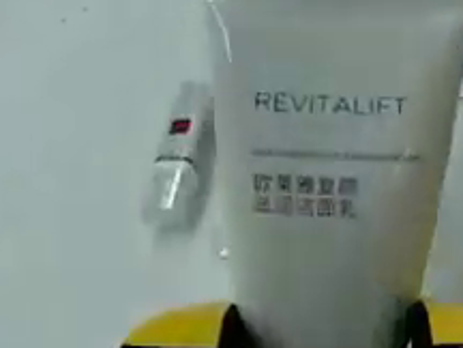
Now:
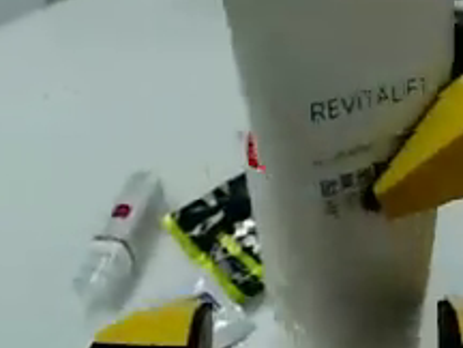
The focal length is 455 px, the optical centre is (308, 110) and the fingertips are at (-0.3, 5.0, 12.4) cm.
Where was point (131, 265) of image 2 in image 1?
[198, 182]
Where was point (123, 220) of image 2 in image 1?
[184, 135]
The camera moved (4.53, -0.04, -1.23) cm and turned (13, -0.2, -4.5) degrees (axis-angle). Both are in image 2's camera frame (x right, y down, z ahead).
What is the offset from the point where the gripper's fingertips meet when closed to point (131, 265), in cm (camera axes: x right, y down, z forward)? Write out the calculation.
In image 1: (198, 182)
Lens distortion: too large to triangulate
Depth: about 29.1 cm
Right of the camera: about -12.5 cm
Down from the camera: about 10.9 cm
From the fingertips = (right, down, depth) - fingertips = (-12.5, 10.9, 29.1) - (-0.3, 5.0, 12.4) = (-12.2, 5.9, 16.7) cm
Would the fingertips close on that exact spot? no
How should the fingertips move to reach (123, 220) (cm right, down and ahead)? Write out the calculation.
In image 1: (184, 135)
Lens distortion: too large to triangulate
Depth: about 30.3 cm
Right of the camera: about -13.4 cm
Down from the camera: about 7.9 cm
From the fingertips = (right, down, depth) - fingertips = (-13.4, 7.9, 30.3) - (-0.3, 5.0, 12.4) = (-13.1, 2.9, 17.9) cm
Would the fingertips close on that exact spot? no
